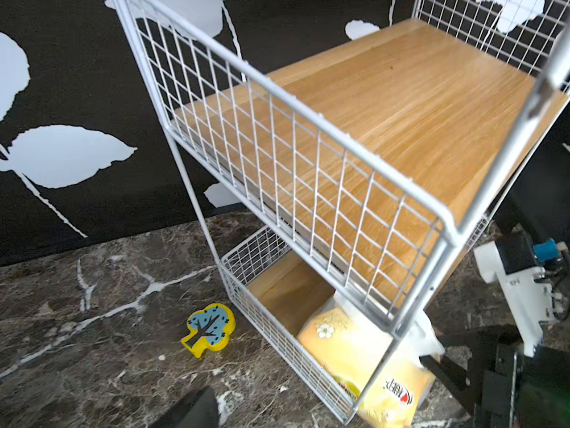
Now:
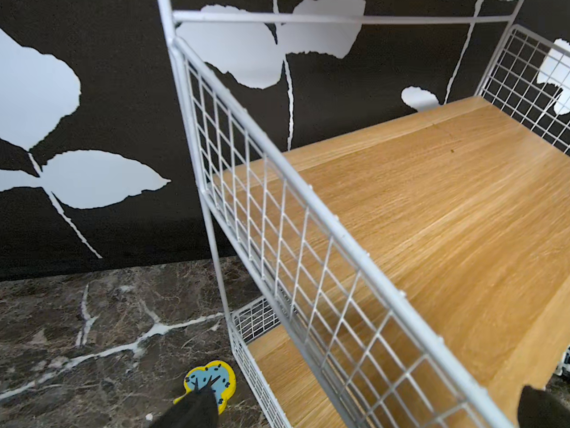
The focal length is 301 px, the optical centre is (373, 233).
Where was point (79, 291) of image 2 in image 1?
[72, 266]
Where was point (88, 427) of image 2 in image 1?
[109, 373]
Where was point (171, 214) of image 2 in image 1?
[143, 184]
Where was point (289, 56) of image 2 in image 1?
[226, 2]
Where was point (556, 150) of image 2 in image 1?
[489, 56]
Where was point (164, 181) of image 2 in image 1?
[131, 150]
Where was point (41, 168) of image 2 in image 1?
[7, 150]
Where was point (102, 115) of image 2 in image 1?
[56, 87]
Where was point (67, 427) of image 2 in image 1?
[90, 376]
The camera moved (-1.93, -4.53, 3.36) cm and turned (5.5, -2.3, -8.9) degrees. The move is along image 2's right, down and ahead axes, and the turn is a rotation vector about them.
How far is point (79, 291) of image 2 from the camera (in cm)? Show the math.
Match in image 1: (72, 266)
Lens distortion: small
Corrected for the turn = (72, 266) rotated by (-5.5, 2.3, 8.9) degrees = (90, 249)
Parallax in y = 249 - 291 = -42 px
Pixels from centre = 249 - 233 = 16 px
Depth = (focal length * move down - pixels from centre * move ahead) / parallax = (301 * (-4.53) - 16 * 3.36) / (-42) = (-1363.53 - 53.76) / (-42) = -1417.29 / (-42) = 33.7 cm
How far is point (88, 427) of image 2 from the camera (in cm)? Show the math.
Match in image 1: (109, 373)
Lens distortion: small, but non-square pixels can throw off triangulation
Depth ≈ 27.6 cm
